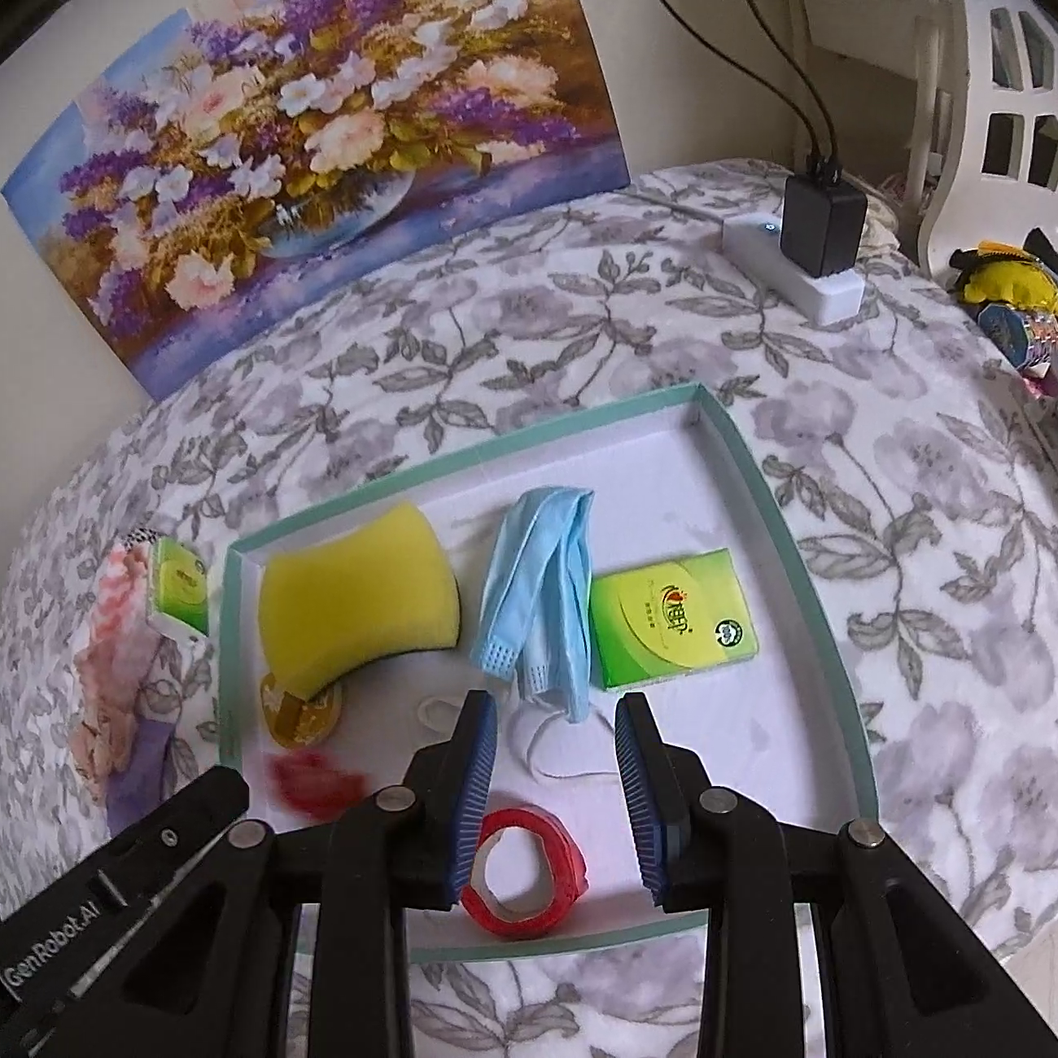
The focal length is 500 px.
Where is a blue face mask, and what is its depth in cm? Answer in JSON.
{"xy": [534, 630], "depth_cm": 18.6}
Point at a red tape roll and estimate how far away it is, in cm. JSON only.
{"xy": [566, 865], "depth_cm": 17.2}
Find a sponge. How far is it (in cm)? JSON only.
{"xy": [362, 596], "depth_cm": 21.3}
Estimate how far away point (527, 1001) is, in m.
0.161
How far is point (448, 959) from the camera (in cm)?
15.2
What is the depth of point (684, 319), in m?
0.293
